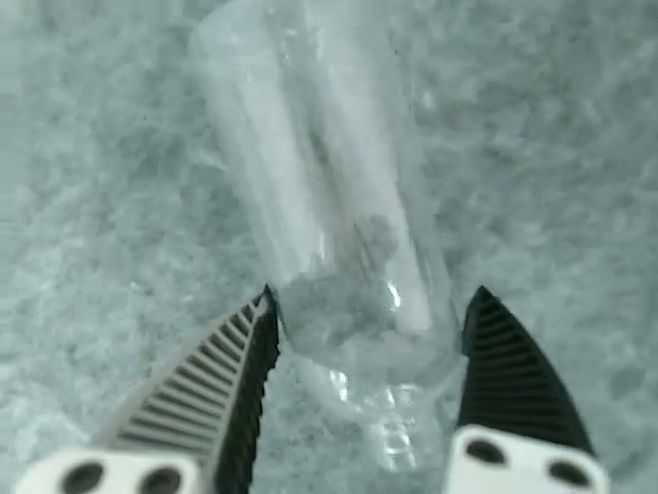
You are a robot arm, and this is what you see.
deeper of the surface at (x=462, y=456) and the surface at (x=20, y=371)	The surface at (x=20, y=371)
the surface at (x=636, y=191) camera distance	13.3cm
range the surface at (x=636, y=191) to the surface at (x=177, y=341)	14.5cm
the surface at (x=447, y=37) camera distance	12.8cm
